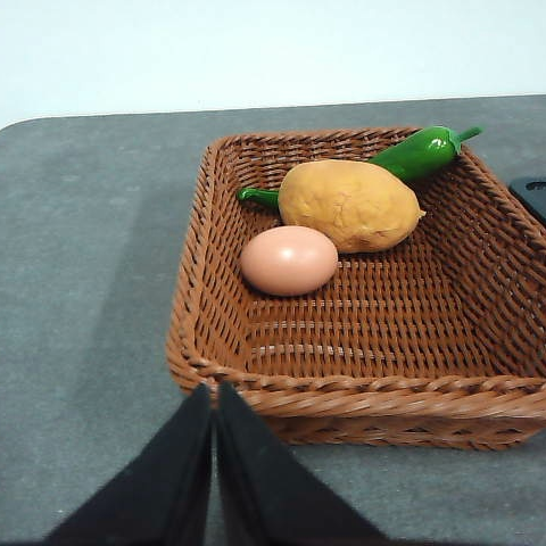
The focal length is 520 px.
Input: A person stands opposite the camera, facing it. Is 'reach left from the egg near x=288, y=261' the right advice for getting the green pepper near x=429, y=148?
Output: yes
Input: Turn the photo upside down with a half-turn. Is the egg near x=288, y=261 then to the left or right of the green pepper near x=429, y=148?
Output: right
